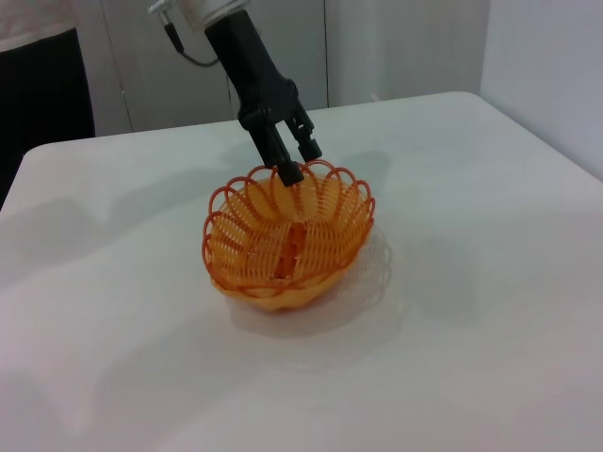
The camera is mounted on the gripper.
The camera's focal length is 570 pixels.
In terms of distance from the camera, does the basket at 287,240 exceed the surface at 213,145? Reply YES or NO.
NO
In terms of distance from the camera, does the surface at 284,37 exceed the surface at 589,206? Reply YES or NO.
YES
In terms of distance from the camera, does the surface at 213,381 exceed the surface at 406,88? Reply YES or NO.
NO
